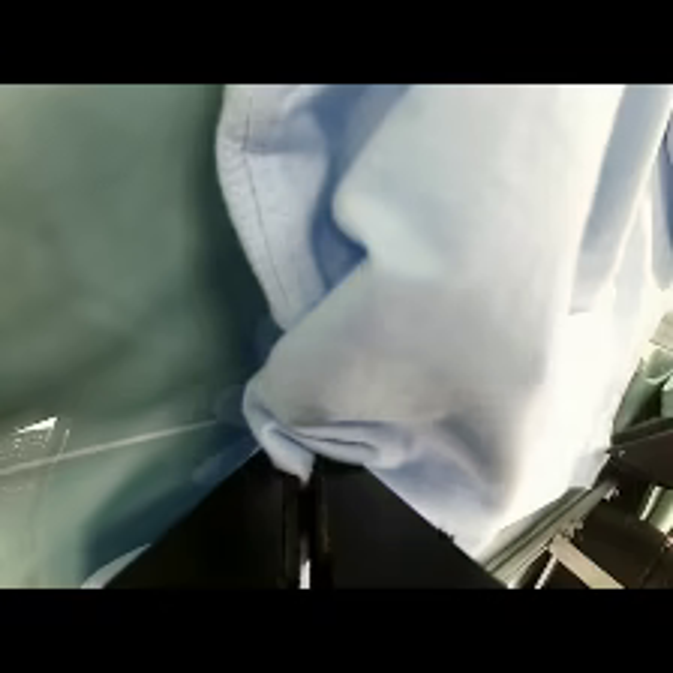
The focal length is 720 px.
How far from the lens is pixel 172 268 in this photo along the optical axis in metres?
0.149

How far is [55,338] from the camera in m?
0.137

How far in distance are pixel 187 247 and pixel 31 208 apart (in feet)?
0.116

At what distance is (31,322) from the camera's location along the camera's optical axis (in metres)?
0.131

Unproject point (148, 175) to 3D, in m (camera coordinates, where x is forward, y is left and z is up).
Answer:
(0.135, 0.031, 0.032)

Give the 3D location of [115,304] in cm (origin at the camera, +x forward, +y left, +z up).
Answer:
(14.3, 3.9, 0.9)

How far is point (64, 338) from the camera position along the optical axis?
0.453ft

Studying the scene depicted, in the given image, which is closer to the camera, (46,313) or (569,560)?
(46,313)

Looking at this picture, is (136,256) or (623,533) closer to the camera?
(136,256)

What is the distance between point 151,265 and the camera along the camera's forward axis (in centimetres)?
14.5

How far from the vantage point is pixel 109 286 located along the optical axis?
0.140 meters

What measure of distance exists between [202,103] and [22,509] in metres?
0.090

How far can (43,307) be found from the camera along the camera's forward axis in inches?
5.19

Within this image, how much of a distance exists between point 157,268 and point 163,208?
0.013 m

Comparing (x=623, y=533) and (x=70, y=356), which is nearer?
(x=70, y=356)

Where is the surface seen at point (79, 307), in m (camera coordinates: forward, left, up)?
(0.137, 0.044, 0.008)

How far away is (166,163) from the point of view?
0.450ft

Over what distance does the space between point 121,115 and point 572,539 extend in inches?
25.36

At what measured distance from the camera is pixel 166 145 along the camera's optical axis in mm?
135

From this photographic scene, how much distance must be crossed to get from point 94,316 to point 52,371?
0.043 feet
